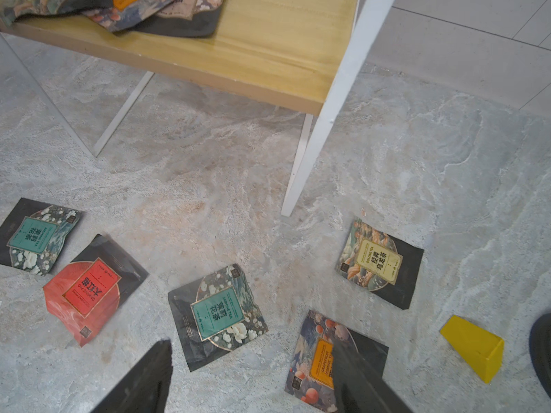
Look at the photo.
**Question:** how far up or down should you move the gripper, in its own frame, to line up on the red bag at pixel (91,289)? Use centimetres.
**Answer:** 9.5 cm down.

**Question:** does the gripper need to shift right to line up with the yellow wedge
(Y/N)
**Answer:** Y.

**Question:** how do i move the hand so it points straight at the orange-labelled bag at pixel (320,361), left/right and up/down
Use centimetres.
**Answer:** 7.1 cm right; 14.3 cm down.

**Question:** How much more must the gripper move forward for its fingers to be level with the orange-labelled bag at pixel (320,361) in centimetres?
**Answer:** About 9.1 cm.

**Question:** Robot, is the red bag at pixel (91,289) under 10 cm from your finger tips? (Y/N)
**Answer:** N.

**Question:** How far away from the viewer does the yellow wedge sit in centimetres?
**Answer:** About 23.6 cm.

